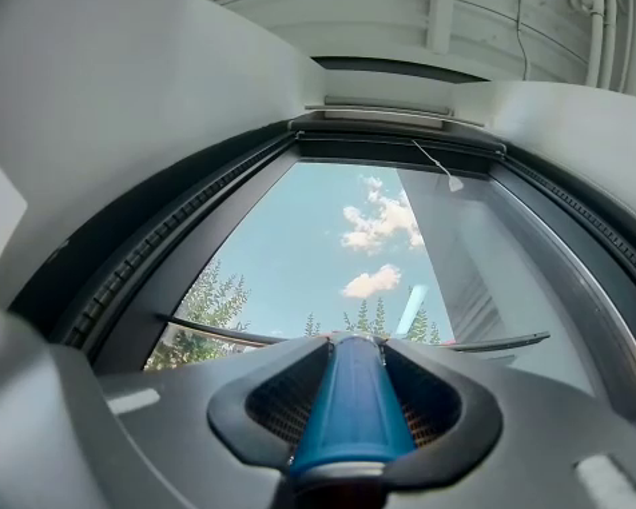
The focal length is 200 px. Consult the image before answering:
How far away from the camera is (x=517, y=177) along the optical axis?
35.9cm

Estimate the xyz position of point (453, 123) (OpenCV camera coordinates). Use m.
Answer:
(0.717, -0.723, 0.811)

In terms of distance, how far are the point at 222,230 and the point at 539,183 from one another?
26.64 inches

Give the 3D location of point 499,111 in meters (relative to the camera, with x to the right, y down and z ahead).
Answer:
(0.662, -0.546, 0.461)

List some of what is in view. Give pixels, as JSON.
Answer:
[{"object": "blade", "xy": [504, 342]}, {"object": "glass", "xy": [366, 239]}, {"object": "blue handle", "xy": [344, 408]}]

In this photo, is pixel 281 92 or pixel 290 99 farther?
pixel 290 99

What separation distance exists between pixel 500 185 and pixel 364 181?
434 mm

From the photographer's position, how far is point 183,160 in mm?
246

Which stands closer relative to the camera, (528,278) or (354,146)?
(528,278)

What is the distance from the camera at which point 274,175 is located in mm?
445

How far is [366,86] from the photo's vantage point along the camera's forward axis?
0.921 m

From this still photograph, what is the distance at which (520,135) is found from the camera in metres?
0.380

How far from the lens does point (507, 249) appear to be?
0.344 meters

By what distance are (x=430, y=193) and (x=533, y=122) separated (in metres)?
0.422

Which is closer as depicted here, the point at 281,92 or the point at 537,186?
the point at 537,186

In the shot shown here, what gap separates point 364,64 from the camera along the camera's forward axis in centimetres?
93.4

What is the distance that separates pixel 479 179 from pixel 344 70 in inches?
38.87

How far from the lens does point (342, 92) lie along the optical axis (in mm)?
969
